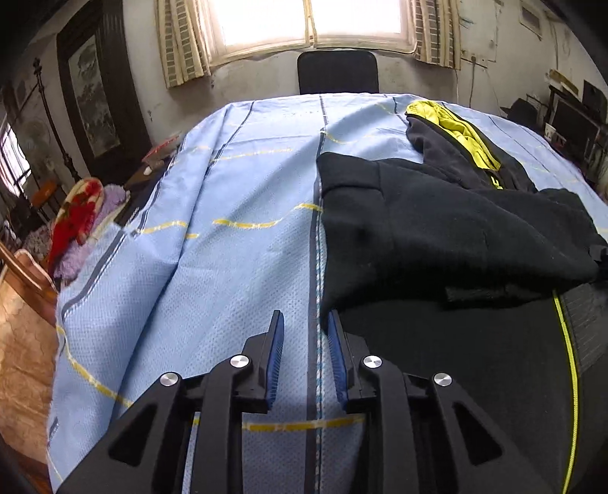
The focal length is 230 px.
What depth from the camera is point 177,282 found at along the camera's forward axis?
0.15 metres

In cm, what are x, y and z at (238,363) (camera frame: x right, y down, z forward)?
(-2.4, 3.8, 7.6)

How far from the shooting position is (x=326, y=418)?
9.4cm

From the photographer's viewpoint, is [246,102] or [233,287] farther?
[246,102]

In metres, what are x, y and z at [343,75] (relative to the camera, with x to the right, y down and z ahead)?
(0.200, -0.963, 0.950)

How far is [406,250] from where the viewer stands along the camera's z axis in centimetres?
11.8

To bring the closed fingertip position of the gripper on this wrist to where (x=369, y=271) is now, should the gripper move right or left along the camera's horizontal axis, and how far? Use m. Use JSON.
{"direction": "right", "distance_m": 0.036}

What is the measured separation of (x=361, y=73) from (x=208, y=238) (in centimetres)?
128.0

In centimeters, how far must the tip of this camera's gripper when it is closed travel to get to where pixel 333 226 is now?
5.9

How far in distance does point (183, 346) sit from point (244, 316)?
0.146 ft

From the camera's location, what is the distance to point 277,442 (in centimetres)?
8.8

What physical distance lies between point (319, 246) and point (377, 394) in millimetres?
115

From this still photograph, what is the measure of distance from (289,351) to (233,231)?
112 millimetres

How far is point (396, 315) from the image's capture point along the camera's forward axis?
0.12 m

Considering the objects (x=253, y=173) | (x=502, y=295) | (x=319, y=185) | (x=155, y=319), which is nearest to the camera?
(x=502, y=295)

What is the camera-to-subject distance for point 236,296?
0.14 metres

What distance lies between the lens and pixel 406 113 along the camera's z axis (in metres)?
0.33

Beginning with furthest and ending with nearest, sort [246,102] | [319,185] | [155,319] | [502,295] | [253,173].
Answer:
[246,102], [253,173], [319,185], [155,319], [502,295]

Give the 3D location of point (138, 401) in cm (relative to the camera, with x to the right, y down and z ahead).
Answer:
(-5.3, 4.6, 5.0)

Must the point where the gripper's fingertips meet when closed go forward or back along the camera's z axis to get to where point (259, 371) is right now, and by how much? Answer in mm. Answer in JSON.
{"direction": "back", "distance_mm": 54}

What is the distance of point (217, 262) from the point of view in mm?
165

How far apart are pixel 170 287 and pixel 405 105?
0.54 m

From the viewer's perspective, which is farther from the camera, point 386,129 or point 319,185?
point 386,129

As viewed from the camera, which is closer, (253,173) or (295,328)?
(295,328)

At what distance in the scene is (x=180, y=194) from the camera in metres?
0.21

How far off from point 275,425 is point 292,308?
6.8 centimetres

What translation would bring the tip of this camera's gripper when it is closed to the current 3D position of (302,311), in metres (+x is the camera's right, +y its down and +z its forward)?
(-0.001, -0.003, 0.003)
